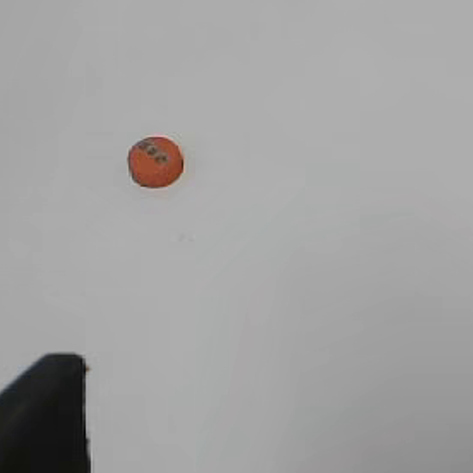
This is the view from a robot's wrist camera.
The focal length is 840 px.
What does the small round orange screw cap at (x=155, y=156) measure across?
[a] 1.4 centimetres
[b] 2.9 centimetres
b
